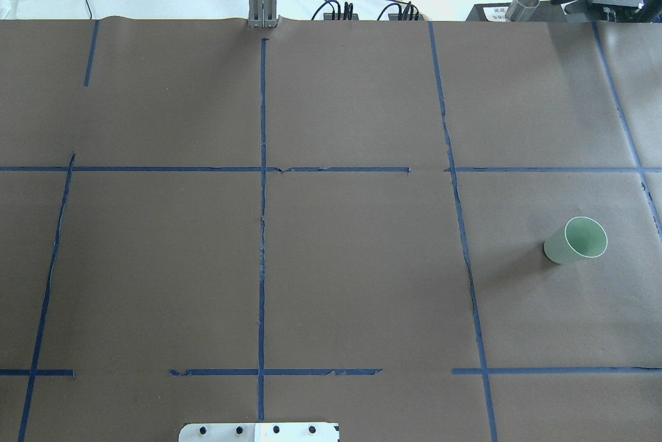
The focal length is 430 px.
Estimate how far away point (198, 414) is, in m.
0.731
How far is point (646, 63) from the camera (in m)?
1.002
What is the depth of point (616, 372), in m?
0.764
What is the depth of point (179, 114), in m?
0.943
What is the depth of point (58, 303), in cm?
79.3
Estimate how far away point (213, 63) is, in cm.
99.0
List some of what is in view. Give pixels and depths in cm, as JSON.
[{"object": "green cup", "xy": [582, 236], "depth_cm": 80.7}]
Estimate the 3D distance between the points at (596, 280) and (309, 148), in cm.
61.3
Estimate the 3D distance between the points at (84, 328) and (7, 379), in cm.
14.6
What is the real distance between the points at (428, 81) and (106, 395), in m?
0.923
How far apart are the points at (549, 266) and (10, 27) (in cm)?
130.0
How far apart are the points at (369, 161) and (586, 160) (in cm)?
45.9
